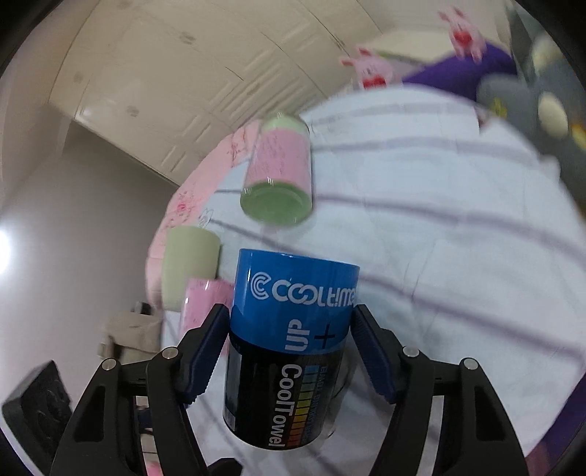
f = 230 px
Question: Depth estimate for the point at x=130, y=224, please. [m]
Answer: 2.46

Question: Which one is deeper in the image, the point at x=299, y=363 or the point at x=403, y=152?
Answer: point at x=403, y=152

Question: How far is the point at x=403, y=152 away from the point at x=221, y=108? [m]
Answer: 1.88

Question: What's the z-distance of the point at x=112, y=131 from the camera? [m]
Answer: 1.41

